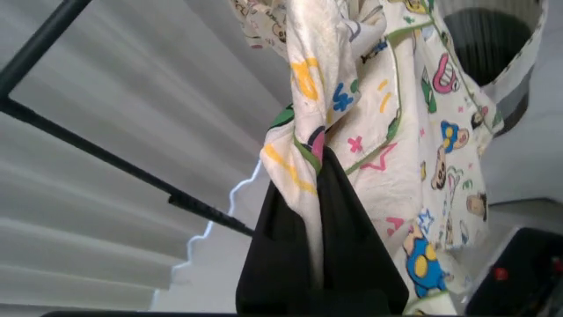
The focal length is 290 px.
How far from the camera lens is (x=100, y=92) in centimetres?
105.1

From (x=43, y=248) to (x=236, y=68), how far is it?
3.651 feet

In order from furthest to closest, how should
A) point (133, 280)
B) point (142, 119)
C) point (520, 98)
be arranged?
point (133, 280) → point (142, 119) → point (520, 98)

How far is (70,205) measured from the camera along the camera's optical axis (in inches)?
45.60

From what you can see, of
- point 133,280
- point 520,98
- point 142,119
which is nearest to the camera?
point 520,98

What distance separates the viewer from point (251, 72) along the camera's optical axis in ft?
4.50

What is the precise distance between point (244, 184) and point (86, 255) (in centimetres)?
83.4

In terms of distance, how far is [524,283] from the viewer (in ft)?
2.21

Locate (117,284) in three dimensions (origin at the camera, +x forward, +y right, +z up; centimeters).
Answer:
(143.7, -83.1, -62.9)

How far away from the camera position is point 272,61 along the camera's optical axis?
1401mm

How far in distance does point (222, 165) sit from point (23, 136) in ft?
2.68

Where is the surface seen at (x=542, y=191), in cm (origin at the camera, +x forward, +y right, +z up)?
(93.1, 86.3, -9.9)

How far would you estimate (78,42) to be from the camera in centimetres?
94.7

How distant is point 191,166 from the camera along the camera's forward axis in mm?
1442

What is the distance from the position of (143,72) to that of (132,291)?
1.15m

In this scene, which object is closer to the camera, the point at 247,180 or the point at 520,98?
the point at 520,98

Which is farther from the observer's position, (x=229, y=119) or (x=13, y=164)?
(x=229, y=119)

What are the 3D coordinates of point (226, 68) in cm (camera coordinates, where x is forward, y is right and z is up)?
(129.1, -24.5, 42.3)

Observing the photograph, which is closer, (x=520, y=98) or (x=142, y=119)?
(x=520, y=98)

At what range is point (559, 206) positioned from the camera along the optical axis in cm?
69.5

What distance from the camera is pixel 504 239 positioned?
0.73 meters

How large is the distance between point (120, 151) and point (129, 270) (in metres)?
0.67

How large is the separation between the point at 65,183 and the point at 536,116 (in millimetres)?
1804
